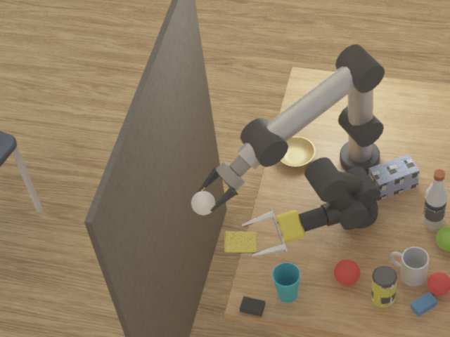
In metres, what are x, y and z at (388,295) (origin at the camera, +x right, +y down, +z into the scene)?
(0.442, 0.345, 2.661)

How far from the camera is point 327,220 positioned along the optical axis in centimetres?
276.2

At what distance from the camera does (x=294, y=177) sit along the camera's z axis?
118.94 inches

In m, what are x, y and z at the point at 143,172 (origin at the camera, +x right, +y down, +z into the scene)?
(-0.241, 0.011, 2.889)

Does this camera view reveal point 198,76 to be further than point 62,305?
No

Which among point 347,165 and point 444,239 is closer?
point 444,239

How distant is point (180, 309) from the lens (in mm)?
3559

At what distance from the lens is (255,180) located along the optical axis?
4.19 metres

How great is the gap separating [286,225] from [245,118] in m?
1.70

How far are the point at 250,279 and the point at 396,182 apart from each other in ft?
1.71

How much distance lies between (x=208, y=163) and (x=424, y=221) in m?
1.05

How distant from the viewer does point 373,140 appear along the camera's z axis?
290.0 centimetres

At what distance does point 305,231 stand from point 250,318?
0.29 metres

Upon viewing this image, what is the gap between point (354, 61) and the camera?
8.762ft

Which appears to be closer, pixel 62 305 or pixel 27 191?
pixel 62 305

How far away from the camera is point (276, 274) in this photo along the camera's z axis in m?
2.72

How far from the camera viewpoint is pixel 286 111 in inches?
106.00
